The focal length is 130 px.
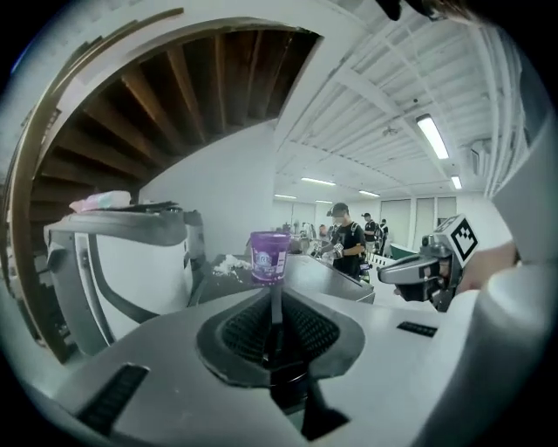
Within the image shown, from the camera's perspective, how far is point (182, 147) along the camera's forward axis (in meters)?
1.17

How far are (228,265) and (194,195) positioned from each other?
1212 mm

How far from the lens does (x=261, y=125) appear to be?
60.85 inches

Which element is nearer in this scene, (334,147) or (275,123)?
(275,123)

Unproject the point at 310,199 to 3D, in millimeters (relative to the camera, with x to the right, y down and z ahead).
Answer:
(1228, -867, 4364)

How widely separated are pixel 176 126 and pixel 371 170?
416.6 cm

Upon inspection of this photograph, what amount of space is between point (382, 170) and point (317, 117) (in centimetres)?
268.5

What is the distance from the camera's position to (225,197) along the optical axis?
1.50 meters

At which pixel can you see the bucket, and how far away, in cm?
(268, 257), 45.6 cm

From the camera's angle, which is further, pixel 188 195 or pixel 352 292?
pixel 188 195

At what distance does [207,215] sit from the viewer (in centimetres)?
144.4

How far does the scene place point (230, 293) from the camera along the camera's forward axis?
0.35 metres

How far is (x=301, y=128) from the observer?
1.90 metres

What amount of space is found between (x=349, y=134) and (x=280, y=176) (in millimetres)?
2495

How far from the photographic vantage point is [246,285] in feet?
1.37

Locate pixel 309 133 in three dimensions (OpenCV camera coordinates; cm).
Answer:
(60.0, -161.2, 199.8)

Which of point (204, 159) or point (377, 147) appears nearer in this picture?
point (204, 159)

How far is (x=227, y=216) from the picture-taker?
5.025ft
